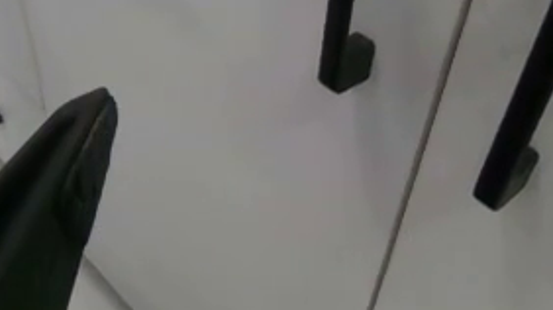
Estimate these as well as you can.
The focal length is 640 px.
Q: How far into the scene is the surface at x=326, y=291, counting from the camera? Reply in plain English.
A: About 39.3 centimeters from the camera.
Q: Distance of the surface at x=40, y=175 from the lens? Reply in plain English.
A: I'd estimate 9.4 centimeters.
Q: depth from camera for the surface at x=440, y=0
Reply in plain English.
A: Around 22.0 centimeters.
